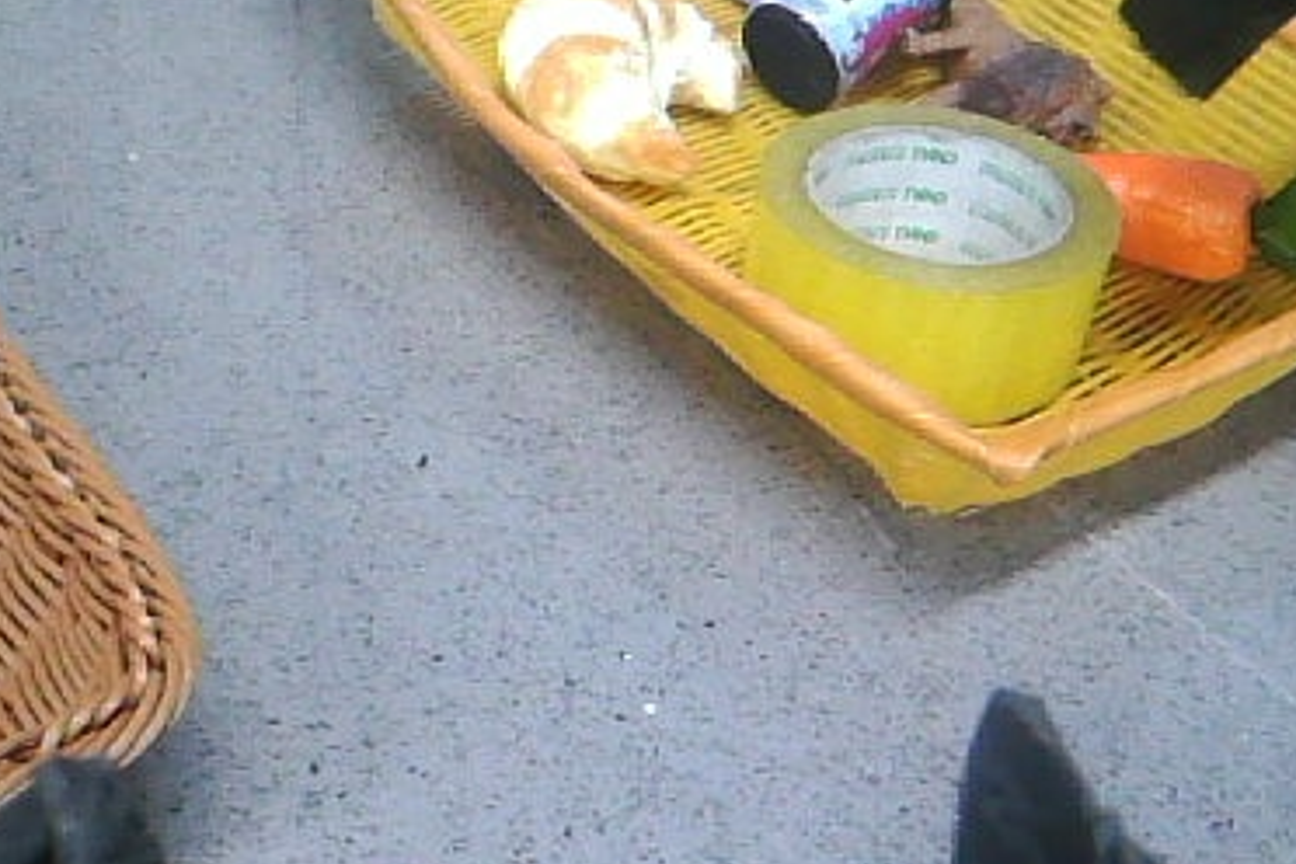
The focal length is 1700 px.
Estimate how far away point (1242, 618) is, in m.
0.48
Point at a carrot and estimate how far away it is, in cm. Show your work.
Location: (1186, 203)
Edge pixels: (1156, 266), (1175, 156)
Size in the image = sqrt((1175 - 1156)^2 + (266 - 156)^2) = 112 px
Physical size: about 3.7 cm
Depth = focal length * physical size / size in the image = 1700 * 3.7 / 112 = 56.2 cm
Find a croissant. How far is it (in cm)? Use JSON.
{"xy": [597, 47], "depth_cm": 57.9}
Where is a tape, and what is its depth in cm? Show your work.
Location: (959, 304)
Edge pixels: (762, 198), (1092, 309)
Size in the image = sqrt((1092 - 762)^2 + (309 - 198)^2) = 348 px
Physical size: about 10.2 cm
Depth = focal length * physical size / size in the image = 1700 * 10.2 / 348 = 49.8 cm
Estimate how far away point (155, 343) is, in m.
0.52
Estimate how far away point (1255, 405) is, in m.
0.55
